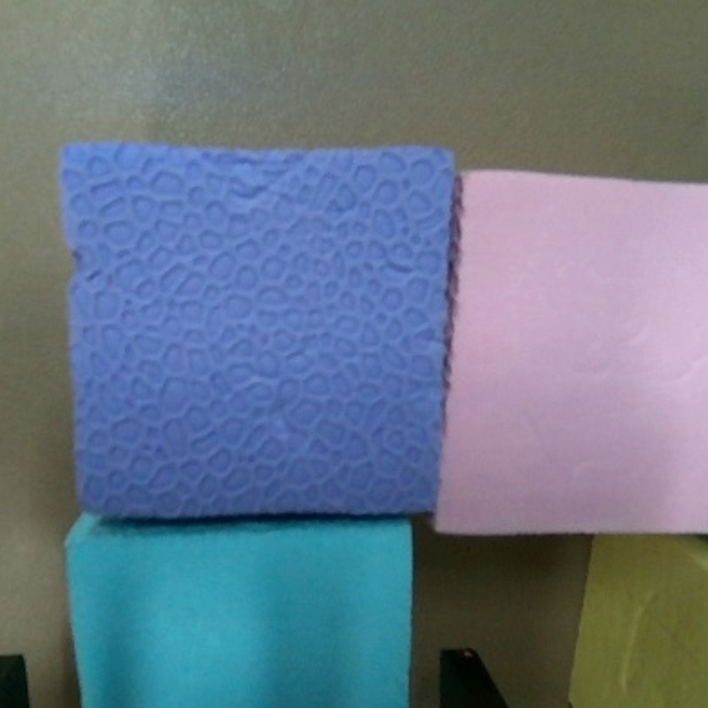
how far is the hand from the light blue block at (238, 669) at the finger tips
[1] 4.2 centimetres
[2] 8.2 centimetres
1
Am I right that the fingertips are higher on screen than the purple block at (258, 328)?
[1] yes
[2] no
2
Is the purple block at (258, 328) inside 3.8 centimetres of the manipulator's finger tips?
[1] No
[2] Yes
1
